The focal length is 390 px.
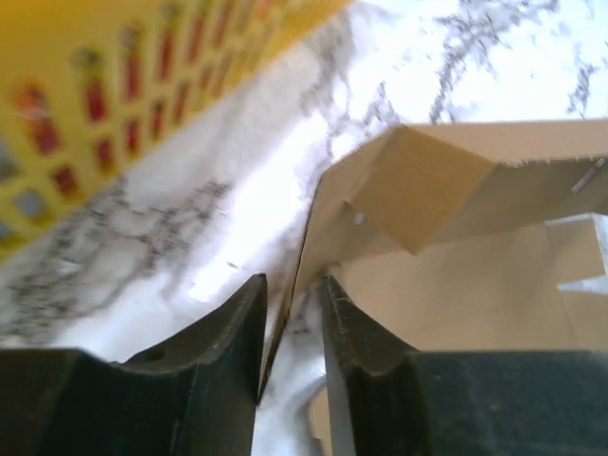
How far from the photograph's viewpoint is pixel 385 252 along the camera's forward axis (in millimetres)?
224

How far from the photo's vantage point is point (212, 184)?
22.0 centimetres

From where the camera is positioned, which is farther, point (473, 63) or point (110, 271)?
point (473, 63)

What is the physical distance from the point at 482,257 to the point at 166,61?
0.706 ft

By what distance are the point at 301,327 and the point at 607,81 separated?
1.479ft

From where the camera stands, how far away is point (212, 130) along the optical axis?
23.1 centimetres

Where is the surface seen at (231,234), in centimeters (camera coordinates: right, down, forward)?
(-4.0, 0.4, 21.4)

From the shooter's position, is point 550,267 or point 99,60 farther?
point 550,267

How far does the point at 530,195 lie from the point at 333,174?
136mm

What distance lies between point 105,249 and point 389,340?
0.515ft

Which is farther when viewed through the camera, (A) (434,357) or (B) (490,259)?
(B) (490,259)

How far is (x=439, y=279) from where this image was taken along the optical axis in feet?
0.773

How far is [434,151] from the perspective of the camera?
0.459ft

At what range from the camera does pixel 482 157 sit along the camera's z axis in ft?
0.427

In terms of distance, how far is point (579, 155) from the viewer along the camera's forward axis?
16.2 centimetres

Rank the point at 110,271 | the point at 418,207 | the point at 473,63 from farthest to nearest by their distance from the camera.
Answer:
the point at 473,63 → the point at 110,271 → the point at 418,207

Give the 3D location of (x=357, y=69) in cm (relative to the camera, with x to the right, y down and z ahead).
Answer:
(4.1, -11.9, 29.1)

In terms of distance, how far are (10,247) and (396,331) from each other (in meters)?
0.191

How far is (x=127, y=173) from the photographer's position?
0.673 feet

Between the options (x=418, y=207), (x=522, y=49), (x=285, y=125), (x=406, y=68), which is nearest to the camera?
(x=418, y=207)

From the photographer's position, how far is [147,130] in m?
0.175

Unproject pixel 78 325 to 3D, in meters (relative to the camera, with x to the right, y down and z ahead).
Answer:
(-0.102, 0.044, 0.174)

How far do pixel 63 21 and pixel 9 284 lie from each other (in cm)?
13.3
